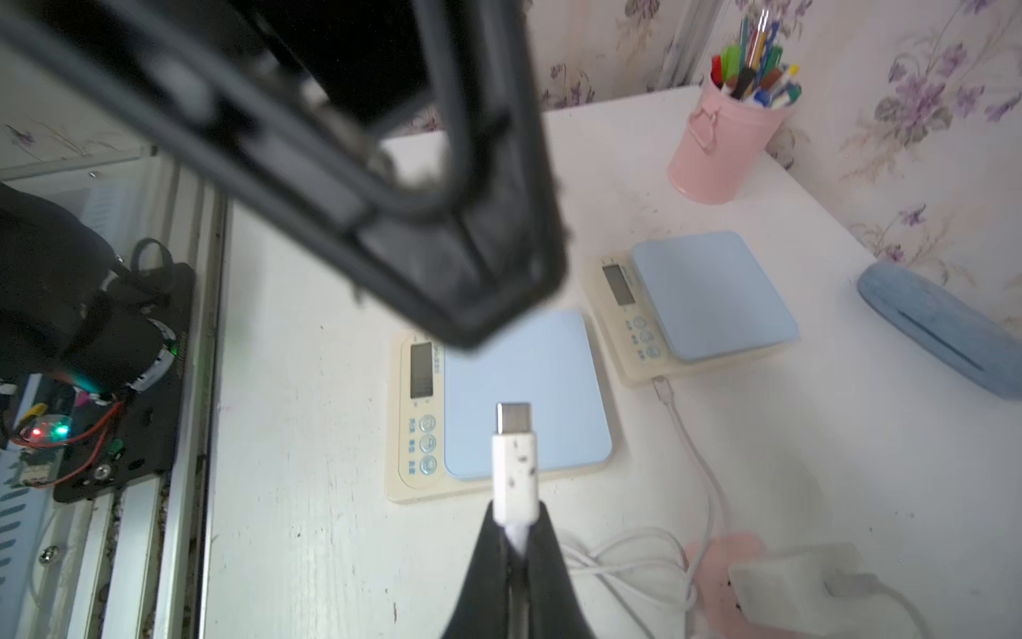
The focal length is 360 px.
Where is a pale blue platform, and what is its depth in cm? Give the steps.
Position in the image: (562, 398)
Endpoints: (444, 408), (597, 382)
Apparent span = sqrt((597 - 444)**2 + (408 - 382)**2) = 155 px
True span ~ 12.3 cm
Depth = focal length * true span / apparent span = 360 * 12.3 / 155 = 28.6 cm
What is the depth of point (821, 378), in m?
0.342
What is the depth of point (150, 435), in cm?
27.9
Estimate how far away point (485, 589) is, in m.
0.066
